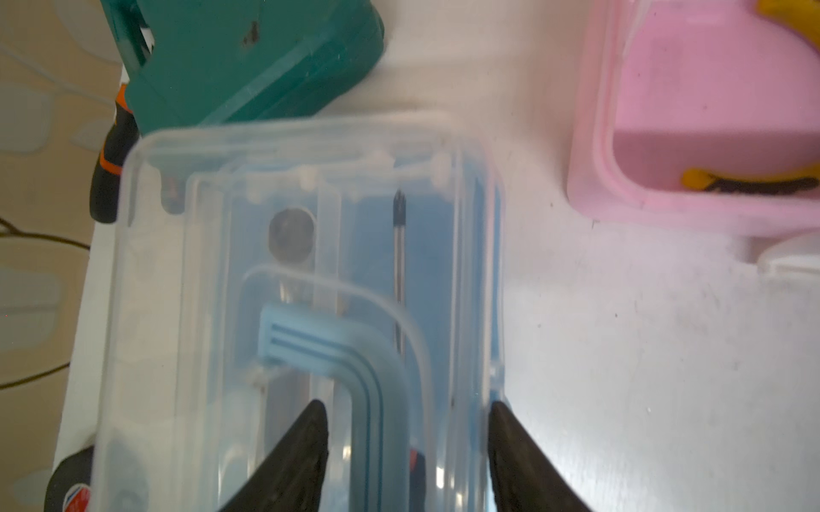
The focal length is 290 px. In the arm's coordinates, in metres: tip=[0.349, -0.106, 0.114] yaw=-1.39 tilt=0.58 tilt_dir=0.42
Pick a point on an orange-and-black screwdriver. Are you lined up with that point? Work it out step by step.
Orange-and-black screwdriver: pixel (124, 134)
Going straight down, the gripper lands at: (432, 345)
Gap right in the image ~ -0.277 m
Gap up in the image ~ 0.168 m
Image right, in the arm's axes = (cos(yaw), sin(yaw)) = (cos(-1.39), sin(-1.39)) = (0.180, -0.984)
Image up, in the arm's axes = (-sin(yaw), cos(yaw)) = (0.984, 0.180)
Move = gap right * image right + gap up * image up = -0.277 * (0.180, -0.984) + 0.168 * (0.984, 0.180) = (0.115, 0.303) m
Goal = tip + move = (0.349, -0.106) + (0.115, 0.303) = (0.464, 0.197) m
Length of the move = sqrt(0.115**2 + 0.303**2) = 0.324 m
Lined up (within 0.02 m)? 0.324 >= 0.02, so no
